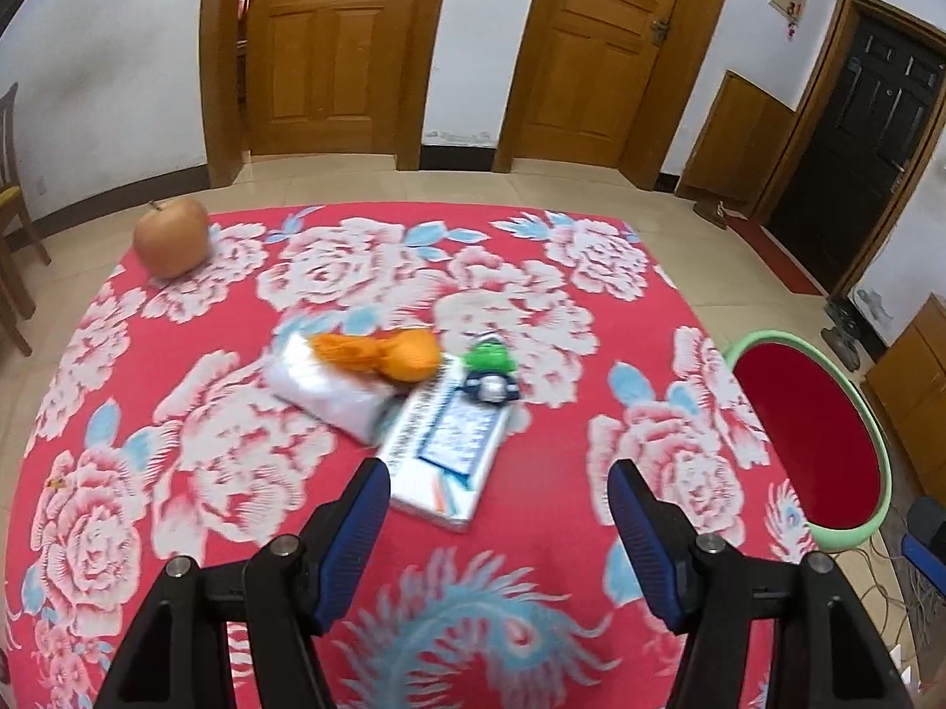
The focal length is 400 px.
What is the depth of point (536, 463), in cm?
21.0
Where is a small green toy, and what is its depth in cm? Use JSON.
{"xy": [488, 355], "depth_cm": 20.3}
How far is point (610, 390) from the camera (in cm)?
25.5
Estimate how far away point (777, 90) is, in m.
1.589
